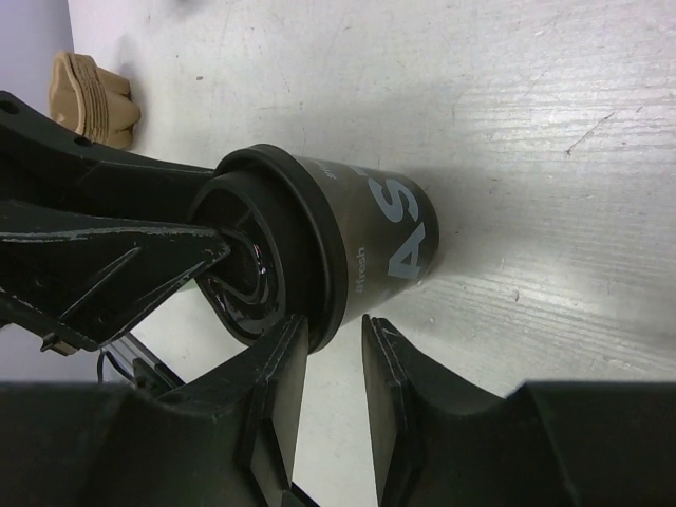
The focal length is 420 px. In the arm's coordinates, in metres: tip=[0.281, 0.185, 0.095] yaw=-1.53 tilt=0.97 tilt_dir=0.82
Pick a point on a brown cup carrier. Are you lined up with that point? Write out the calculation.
Brown cup carrier: pixel (90, 97)
Going straight down, the gripper lands at: (331, 303)
Offset right in the image: about -0.404 m
Offset up in the image: about 0.106 m
Image right, in the arm's axes = (cos(yaw), sin(yaw)) = (cos(-1.53), sin(-1.53)) = (0.041, -0.999)
Image up, in the arm's axes = (-sin(yaw), cos(yaw)) = (0.999, 0.041)
Move = offset right * image right + offset up * image up = -0.404 * (0.041, -0.999) + 0.106 * (0.999, 0.041) = (0.089, 0.408) m
Goal = tip + move = (0.281, 0.185) + (0.089, 0.408) = (0.370, 0.593) m
Distance to move = sqrt(0.089^2 + 0.408^2) = 0.418 m
Lined up (within 0.02 m)? 0.418 >= 0.02, so no
